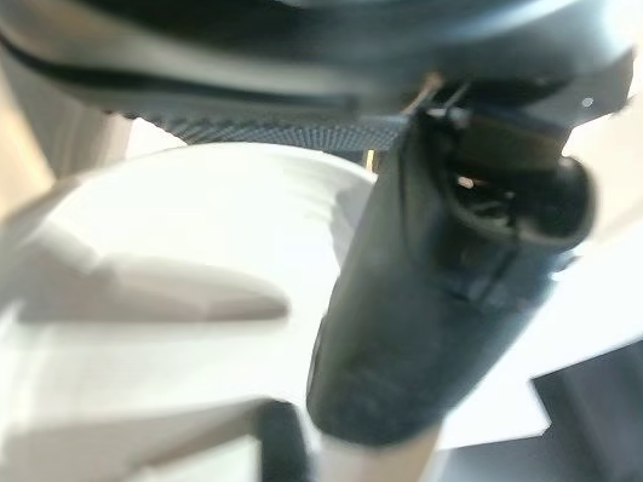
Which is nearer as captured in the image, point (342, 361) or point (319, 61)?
point (319, 61)

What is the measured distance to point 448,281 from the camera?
0.053 metres

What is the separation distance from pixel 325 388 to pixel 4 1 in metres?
0.081

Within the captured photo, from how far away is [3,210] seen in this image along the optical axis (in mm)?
159

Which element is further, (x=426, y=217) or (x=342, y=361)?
(x=342, y=361)

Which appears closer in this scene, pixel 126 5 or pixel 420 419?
pixel 126 5

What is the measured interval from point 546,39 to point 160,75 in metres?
0.053

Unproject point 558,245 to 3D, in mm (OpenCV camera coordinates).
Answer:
(30, 1, 46)

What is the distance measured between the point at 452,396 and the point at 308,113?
0.057 m

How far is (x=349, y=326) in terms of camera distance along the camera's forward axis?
7.1cm

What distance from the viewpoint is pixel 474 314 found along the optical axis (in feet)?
0.180

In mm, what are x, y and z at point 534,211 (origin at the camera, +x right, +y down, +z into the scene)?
(28, -4, 48)

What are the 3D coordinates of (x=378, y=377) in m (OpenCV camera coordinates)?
(0.011, 0.027, 0.071)

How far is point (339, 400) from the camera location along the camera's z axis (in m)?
0.080

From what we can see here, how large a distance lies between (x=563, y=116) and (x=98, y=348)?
0.479ft

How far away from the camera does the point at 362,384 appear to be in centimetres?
7.4

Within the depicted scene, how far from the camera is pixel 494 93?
0.052m

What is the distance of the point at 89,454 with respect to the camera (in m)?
0.121

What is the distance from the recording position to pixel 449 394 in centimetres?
6.7

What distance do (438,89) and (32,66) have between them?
0.058 meters

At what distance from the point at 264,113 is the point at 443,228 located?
3.7 cm
